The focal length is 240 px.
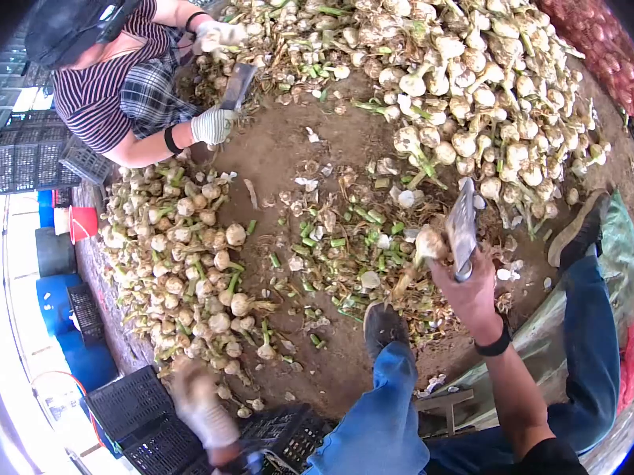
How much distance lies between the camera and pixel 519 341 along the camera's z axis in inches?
16.22

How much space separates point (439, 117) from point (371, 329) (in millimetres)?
479

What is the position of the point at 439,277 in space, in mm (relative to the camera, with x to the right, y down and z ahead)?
(166, 53, 297)

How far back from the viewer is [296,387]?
65.7 centimetres

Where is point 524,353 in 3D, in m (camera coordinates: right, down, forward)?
(0.568, 0.313, 0.425)

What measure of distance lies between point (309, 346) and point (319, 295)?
16.3 cm

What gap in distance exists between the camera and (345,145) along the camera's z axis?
53.1cm

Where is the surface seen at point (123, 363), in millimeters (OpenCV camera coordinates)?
(-1429, 911, 1178)

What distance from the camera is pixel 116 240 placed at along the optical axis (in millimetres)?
650

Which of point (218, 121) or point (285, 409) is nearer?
point (218, 121)

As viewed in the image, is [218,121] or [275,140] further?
[275,140]

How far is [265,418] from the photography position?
2.219 ft

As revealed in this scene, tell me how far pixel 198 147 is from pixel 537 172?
3.107 feet

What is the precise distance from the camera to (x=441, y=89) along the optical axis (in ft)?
1.221

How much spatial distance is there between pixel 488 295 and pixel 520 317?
33.6 cm

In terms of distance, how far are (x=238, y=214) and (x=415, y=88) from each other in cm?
53.9

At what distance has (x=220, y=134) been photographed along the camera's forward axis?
513 mm

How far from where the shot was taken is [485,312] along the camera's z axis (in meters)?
0.258

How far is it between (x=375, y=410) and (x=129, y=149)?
0.743 m

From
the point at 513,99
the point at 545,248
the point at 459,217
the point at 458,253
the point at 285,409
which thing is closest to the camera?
the point at 459,217

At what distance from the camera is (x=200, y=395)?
0.909 feet

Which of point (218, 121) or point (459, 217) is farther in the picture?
point (218, 121)

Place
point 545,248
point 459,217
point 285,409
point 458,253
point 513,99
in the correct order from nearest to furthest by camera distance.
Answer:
point 459,217, point 458,253, point 513,99, point 545,248, point 285,409
